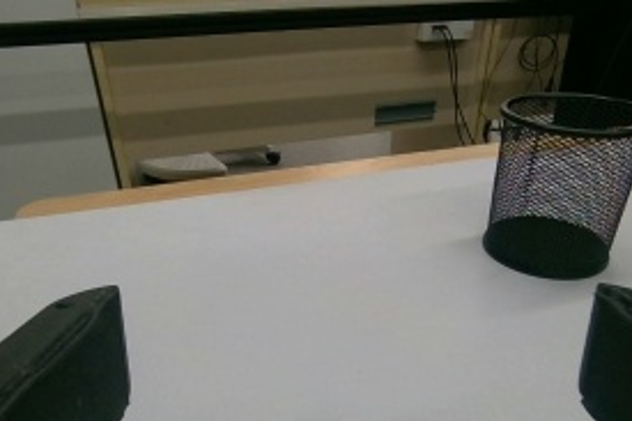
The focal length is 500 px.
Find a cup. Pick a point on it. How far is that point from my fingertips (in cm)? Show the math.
Where the fingertips would meet: at (342, 309), depth ≈ 11.4 cm
Cup: at (566, 182), depth ≈ 29.5 cm
Ahead = object depth − fingertip depth = 29.5 − 11.4 = 18.1 cm
Right of the fingertips ≈ 14.9 cm
Down from the fingertips ≈ -6.3 cm
Total distance = √(ahead² + right² + down²) = √(18.1² + 14.9² + (-6.3)²) = 24.3 cm
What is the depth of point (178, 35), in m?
1.023
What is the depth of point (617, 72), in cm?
130.9
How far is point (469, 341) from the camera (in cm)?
27.5
